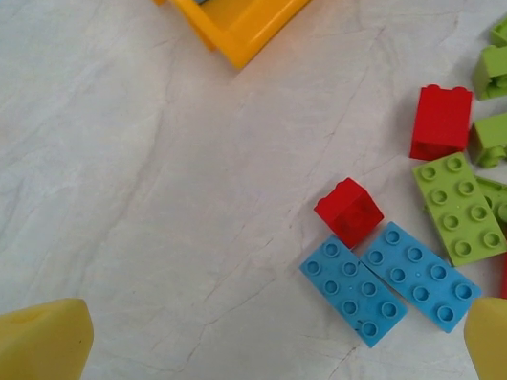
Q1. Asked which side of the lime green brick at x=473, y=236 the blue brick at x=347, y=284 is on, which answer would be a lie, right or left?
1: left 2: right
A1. 2

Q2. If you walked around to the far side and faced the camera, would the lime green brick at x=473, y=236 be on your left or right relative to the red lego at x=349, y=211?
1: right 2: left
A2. 2

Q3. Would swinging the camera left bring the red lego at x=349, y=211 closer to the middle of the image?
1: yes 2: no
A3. 2

